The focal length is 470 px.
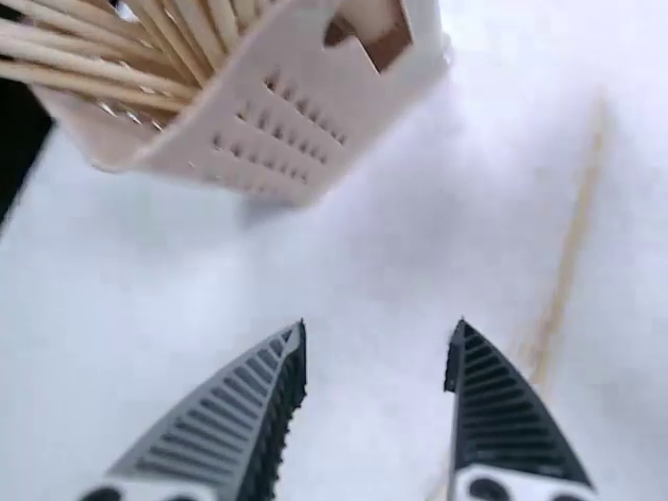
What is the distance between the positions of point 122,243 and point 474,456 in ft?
0.92

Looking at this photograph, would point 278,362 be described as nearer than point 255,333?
Yes

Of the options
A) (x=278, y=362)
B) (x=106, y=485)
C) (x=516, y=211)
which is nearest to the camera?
(x=106, y=485)

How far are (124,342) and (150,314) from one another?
29 mm

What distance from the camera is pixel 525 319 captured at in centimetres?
25.3

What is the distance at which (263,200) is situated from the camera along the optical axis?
0.935 ft

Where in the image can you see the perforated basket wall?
(283, 116)

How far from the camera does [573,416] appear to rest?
0.25 meters

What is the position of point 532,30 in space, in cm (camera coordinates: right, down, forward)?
(10.6, -10.9, 24.1)

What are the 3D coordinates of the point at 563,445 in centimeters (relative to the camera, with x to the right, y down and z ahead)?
(4.4, 3.7, 8.8)

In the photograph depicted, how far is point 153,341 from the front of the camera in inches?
12.35

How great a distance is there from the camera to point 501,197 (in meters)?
0.25

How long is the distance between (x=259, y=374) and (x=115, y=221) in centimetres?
24.2

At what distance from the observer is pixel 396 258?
266mm

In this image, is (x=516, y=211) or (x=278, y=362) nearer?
(x=278, y=362)

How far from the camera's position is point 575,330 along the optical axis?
0.25 metres

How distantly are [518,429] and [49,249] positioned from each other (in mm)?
329

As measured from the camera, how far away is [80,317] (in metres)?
0.33
